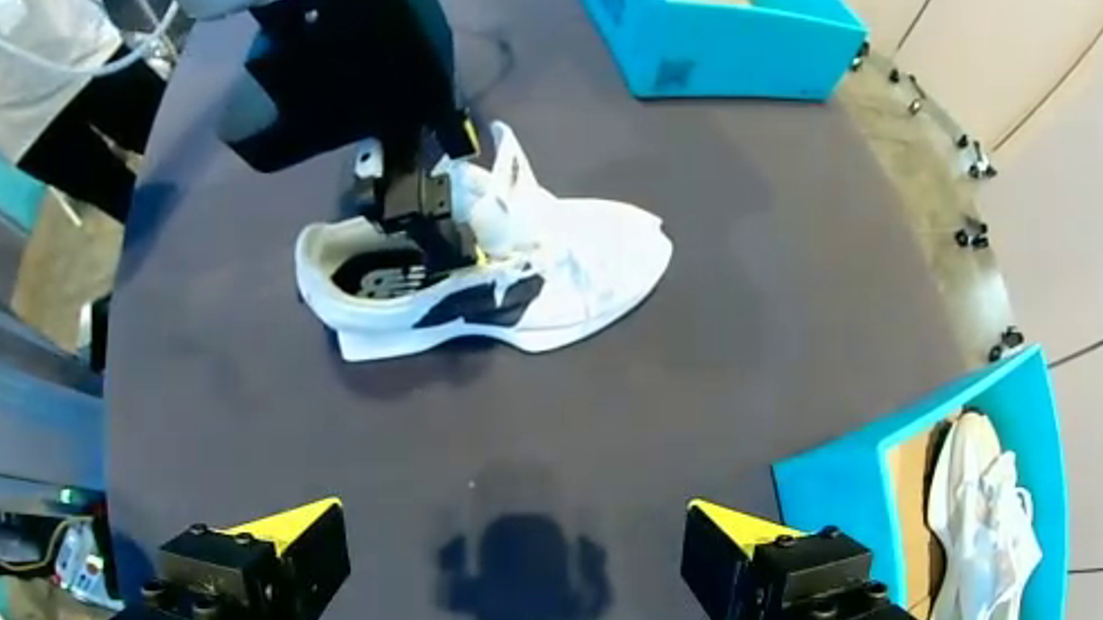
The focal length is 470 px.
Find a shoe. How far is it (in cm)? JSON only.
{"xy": [562, 268], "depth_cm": 33.6}
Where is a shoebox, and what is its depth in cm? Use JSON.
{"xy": [706, 10], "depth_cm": 35.3}
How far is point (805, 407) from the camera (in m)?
0.369
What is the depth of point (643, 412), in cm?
37.0
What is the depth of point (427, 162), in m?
0.193
